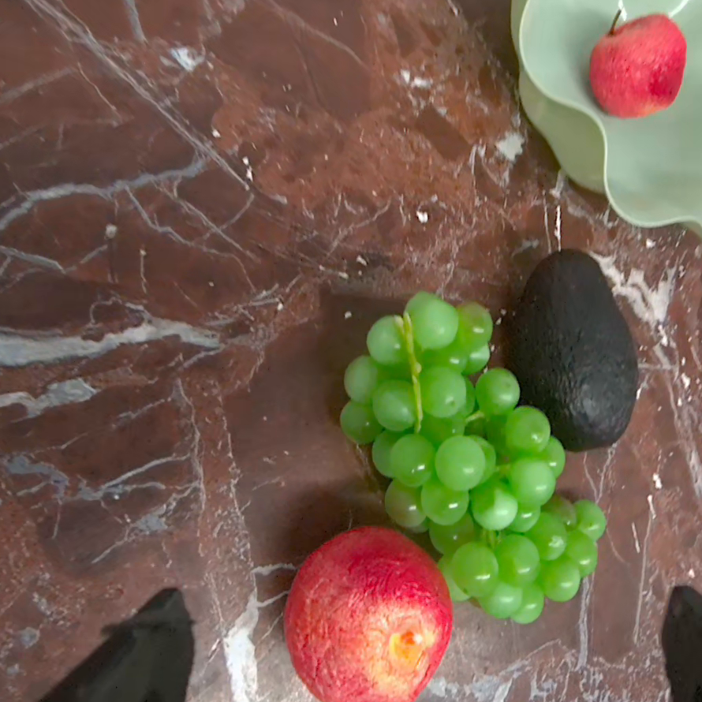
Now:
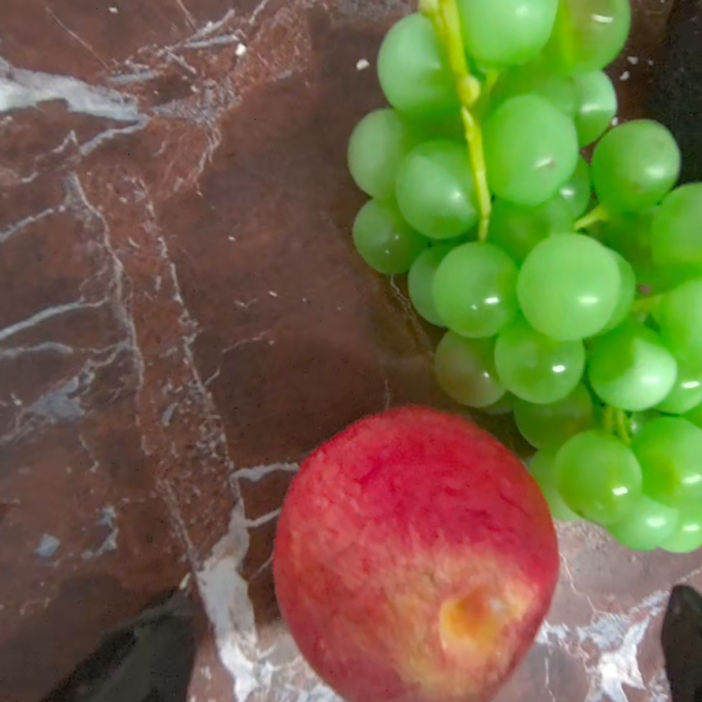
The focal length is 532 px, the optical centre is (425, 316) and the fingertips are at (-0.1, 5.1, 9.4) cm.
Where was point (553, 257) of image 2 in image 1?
[452, 447]
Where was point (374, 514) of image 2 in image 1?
[356, 585]
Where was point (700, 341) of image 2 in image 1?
[526, 492]
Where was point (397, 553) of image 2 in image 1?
[369, 605]
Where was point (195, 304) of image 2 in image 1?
[239, 459]
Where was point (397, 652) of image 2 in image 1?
[367, 663]
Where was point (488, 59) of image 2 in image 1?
[424, 348]
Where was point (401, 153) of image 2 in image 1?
[376, 384]
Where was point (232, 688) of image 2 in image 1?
out of view
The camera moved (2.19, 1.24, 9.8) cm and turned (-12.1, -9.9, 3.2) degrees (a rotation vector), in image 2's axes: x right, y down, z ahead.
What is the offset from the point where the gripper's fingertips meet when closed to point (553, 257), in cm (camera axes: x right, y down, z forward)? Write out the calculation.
Same point in image 1: (452, 447)
Lens distortion: small, but non-square pixels can throw off triangulation
Depth ≈ 9.4 cm
Right of the camera = (x - centre x) · depth / focal length = (553 - 425) · 9.4 / 532 = 2.3 cm
Down from the camera = (y - centre y) · depth / focal length = (257 - 316) · 9.4 / 532 = -1.0 cm
Offset = (right, down, depth) - fingertips = (2.3, -1.0, 9.4) - (-0.1, 5.1, 9.4) = (2.4, -6.1, 0.0) cm
If I closed now, would that point be between the fingertips? no
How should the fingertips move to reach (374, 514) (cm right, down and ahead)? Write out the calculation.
Same point in image 1: (356, 585)
Lens distortion: small
Without the rotation = (356, 585) rotated by (12.1, 9.9, -3.2) degrees = (461, 455)
Disparity in x = 461 - 374 = 87 px
Pixels from centre = 461 - 425 = 36 px
Depth = (focal length · move right - pixels from centre · move ahead) / disparity = (532 · 2.19 - 36 · 9.8) / 87 = (1165.08 - 352.8) / 87 = 812.28 / 87 = 9.3 cm
Right of the camera ≈ -0.9 cm
Down from the camera ≈ 3.3 cm
Offset = (right, down, depth) - fingertips = (-0.9, 3.3, 9.3) - (-0.1, 5.1, 9.4) = (-0.8, -1.8, -0.1) cm
If I closed now, would that point be between the fingertips? maybe
